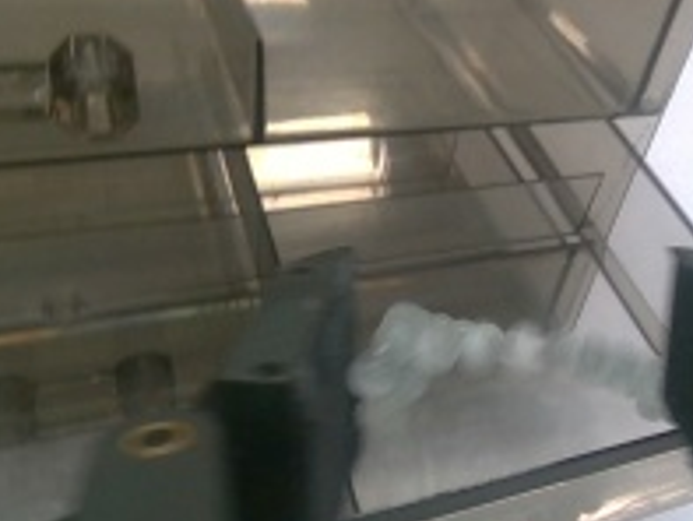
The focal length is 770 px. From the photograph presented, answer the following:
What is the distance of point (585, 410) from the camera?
7.08 inches

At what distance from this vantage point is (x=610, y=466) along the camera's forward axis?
0.306 feet

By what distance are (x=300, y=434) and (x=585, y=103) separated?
0.308 ft

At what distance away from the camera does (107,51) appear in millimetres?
109

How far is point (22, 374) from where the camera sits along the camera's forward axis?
0.149 metres

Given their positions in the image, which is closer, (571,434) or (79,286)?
(79,286)

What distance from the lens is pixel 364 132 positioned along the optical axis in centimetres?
13.2

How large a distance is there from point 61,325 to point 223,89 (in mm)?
57

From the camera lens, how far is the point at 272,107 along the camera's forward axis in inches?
4.87

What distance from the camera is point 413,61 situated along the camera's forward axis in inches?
4.97

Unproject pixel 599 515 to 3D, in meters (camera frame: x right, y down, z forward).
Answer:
(0.037, 0.037, 0.105)

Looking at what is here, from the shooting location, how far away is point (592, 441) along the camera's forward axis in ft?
0.571

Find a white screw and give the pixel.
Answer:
(490,353)

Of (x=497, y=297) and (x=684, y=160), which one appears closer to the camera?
(x=497, y=297)

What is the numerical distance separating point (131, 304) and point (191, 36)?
56 millimetres

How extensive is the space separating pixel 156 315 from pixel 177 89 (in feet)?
0.164

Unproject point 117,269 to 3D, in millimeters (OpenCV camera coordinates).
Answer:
(-41, 2, 144)
